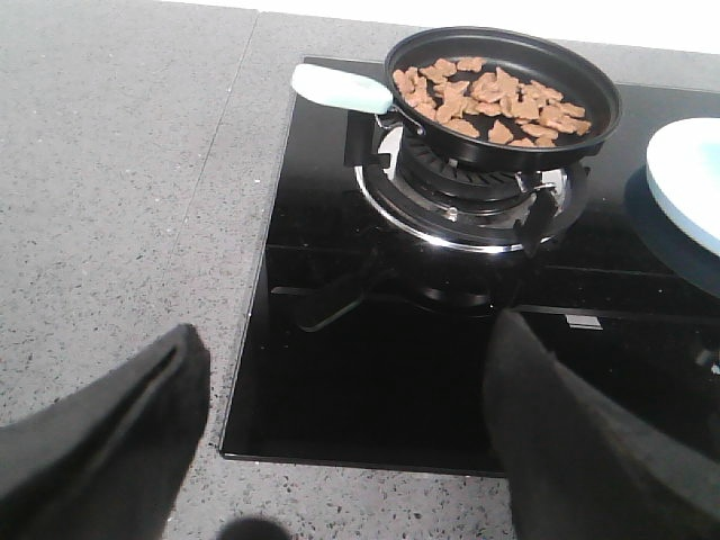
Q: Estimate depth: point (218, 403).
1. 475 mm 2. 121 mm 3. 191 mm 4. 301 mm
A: 4
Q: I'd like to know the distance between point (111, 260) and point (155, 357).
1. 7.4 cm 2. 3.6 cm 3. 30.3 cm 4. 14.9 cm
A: 3
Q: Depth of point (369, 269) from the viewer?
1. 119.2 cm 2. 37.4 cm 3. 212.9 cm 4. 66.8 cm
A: 2
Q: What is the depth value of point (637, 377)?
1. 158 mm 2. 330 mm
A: 2
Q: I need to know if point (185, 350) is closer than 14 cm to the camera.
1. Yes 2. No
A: 1
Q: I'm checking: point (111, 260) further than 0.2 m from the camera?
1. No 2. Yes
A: 2
